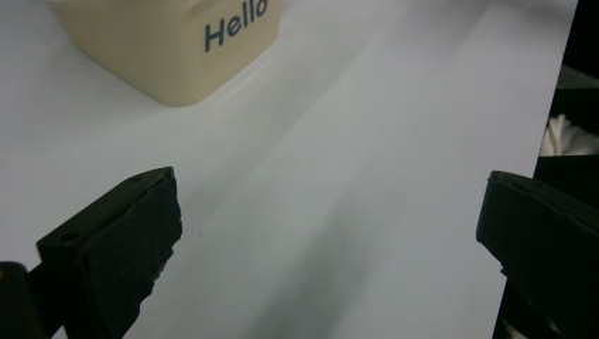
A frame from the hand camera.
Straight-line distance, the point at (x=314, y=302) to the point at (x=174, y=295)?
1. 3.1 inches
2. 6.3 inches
1
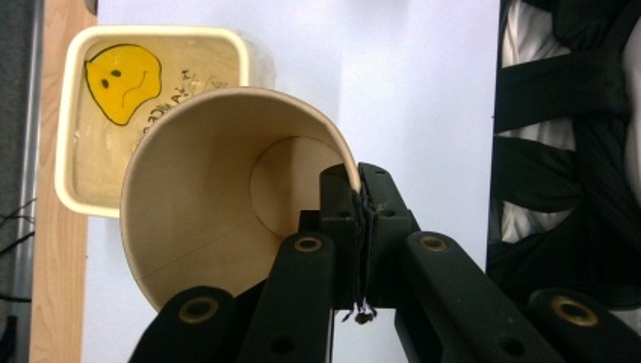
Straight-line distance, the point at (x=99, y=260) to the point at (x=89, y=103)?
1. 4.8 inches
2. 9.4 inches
2
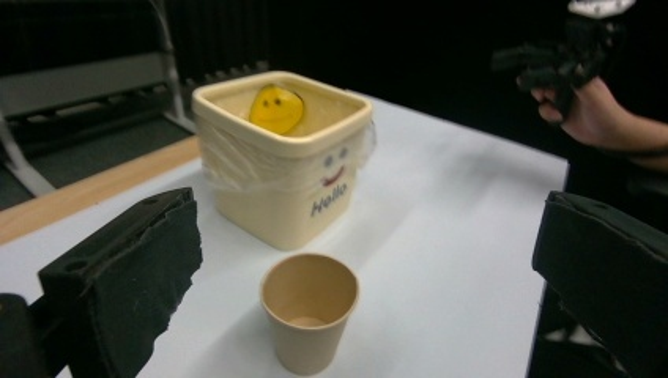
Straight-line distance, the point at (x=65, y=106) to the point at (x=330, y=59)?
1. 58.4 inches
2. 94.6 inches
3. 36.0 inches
1
